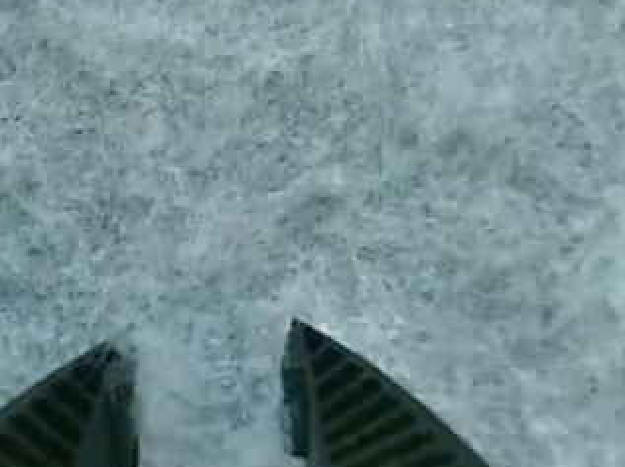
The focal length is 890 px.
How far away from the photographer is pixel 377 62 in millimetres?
134

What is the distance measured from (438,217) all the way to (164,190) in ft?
0.13

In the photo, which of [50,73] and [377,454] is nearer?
[377,454]

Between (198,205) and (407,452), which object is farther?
(198,205)

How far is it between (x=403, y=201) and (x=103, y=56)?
0.162ft

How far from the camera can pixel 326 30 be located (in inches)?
5.27

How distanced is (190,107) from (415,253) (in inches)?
1.54

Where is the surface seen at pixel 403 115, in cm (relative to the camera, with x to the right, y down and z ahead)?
(1.3, -1.7, 13.4)

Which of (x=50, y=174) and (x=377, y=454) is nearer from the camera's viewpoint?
(x=377, y=454)

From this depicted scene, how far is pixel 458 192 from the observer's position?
0.13 metres

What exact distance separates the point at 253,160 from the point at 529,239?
0.04 m

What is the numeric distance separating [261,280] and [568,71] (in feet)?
0.18

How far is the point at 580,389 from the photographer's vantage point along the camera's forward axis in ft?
0.43

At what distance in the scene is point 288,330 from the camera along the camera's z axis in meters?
0.13

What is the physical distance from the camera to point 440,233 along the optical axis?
13.2cm

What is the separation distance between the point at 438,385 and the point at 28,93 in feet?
0.24

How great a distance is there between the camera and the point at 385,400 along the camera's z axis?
116mm

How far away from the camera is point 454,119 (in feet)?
0.44

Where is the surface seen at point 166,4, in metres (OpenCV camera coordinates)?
(-0.022, -0.034, 0.132)

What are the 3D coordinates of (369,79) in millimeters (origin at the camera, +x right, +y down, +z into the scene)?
(8, -23, 134)

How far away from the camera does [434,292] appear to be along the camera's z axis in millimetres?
131
